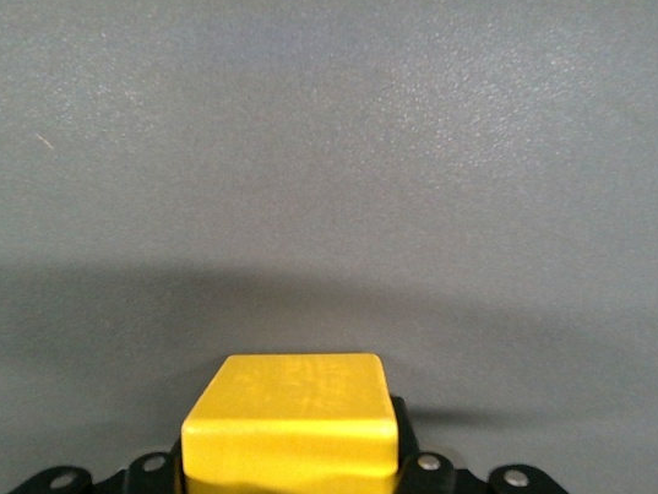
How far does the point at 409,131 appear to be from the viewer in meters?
0.150

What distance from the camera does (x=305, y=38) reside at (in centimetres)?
14.7

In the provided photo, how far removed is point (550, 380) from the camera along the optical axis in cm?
15.9

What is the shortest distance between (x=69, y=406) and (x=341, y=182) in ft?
0.381

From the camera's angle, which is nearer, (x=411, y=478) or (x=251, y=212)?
(x=411, y=478)

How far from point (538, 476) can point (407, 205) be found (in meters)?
0.083

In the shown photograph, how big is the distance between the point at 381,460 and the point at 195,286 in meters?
0.079

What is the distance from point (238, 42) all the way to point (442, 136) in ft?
0.229

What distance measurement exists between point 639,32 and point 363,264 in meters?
0.113

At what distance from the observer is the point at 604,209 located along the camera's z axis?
154 mm

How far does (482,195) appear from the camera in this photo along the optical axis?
15.3 cm

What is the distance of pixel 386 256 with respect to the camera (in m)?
0.153

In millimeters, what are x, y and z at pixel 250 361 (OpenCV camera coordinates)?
(-24, 35, 146)

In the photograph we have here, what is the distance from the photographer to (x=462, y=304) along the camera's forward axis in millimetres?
155

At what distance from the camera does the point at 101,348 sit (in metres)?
0.153

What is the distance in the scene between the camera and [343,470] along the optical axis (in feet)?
0.355

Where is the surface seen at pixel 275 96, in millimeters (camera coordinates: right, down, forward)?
(-17, -47, 148)

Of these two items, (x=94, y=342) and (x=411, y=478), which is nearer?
(x=411, y=478)

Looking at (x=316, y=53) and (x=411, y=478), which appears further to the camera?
(x=316, y=53)

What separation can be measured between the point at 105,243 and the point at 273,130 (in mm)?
64

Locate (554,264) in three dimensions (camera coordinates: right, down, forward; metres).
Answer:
(0.074, 0.006, 0.155)
